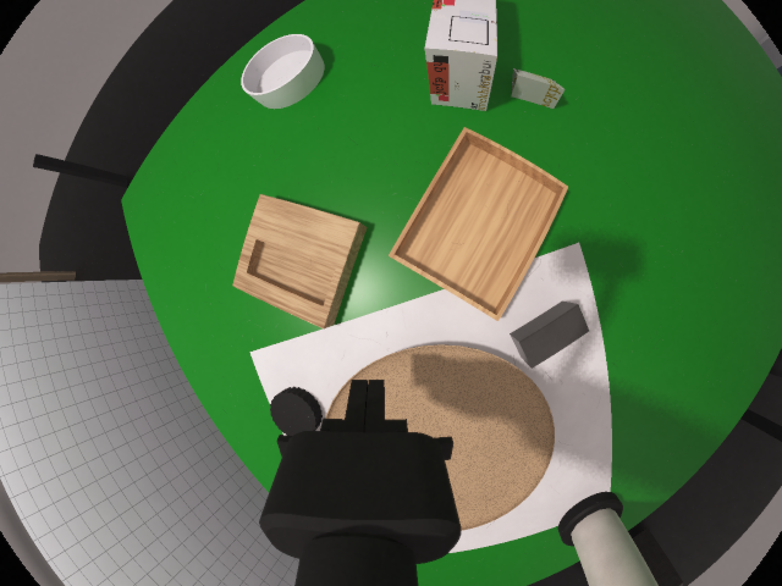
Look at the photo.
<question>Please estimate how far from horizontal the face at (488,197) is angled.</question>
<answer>0 deg</answer>
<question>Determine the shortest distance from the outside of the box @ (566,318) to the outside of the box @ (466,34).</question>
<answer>19.6 centimetres</answer>
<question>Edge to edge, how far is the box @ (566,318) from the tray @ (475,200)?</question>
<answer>2.1 centimetres</answer>
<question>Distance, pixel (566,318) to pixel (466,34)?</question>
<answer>23.8 centimetres</answer>
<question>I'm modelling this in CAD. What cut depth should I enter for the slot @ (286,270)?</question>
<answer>1.4 centimetres</answer>
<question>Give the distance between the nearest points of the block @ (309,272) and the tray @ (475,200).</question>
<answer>3.3 centimetres</answer>
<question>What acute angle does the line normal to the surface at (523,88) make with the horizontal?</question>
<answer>0 deg</answer>
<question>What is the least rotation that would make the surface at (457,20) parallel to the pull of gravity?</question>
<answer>90 deg</answer>
